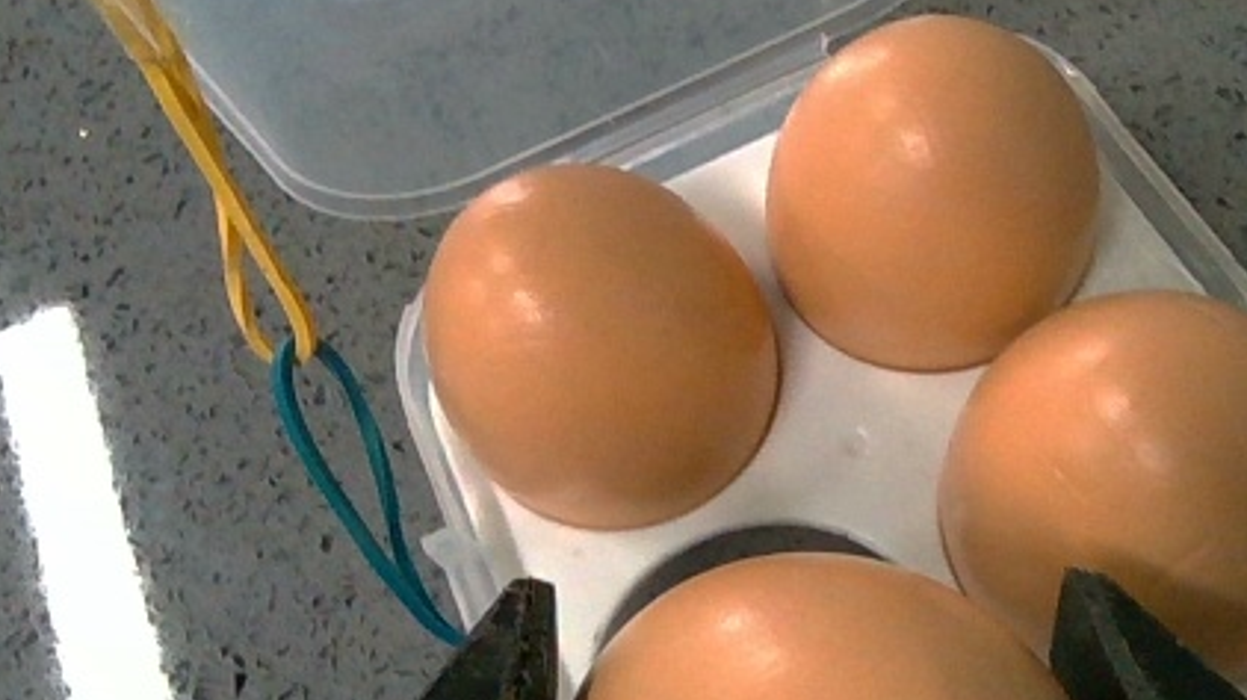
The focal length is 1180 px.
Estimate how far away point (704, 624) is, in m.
0.087
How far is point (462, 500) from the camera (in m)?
0.147
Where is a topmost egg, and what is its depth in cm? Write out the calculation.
Position in the image: (935, 184)
Edges: (933, 16), (933, 370)
Size in pixels = 370 - 16 = 354 px
True size: about 4.3 cm
Depth = focal length * true size / size in pixels = 1180 * 4.3 / 354 = 14.3 cm
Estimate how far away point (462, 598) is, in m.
0.141
